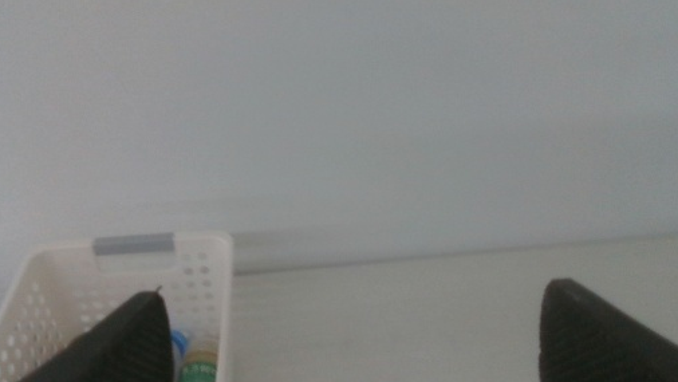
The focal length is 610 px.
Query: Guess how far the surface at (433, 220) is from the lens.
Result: It's 0.750 meters away.
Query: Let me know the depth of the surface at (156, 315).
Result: Maybe 0.109 meters.
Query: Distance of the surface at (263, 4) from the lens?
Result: Approximately 0.567 meters.
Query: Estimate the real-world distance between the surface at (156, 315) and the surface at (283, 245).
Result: Somewhere around 0.640 meters.
